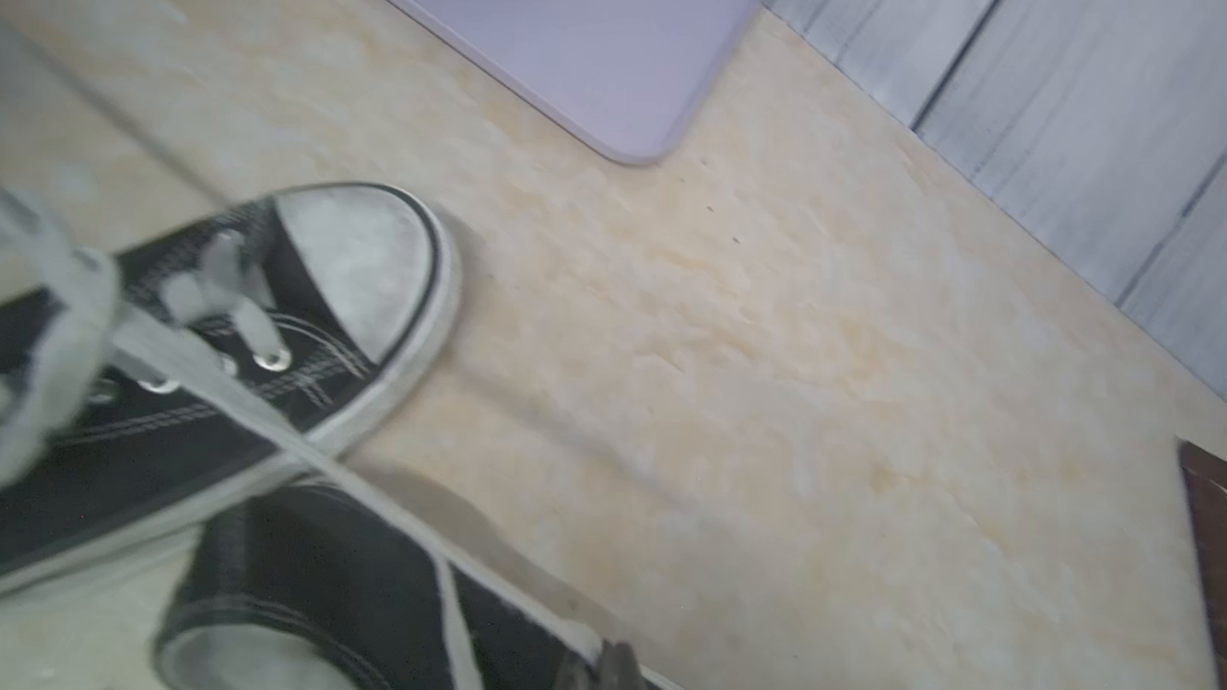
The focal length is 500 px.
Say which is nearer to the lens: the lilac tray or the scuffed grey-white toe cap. the scuffed grey-white toe cap
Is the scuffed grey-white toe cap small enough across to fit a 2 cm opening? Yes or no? no
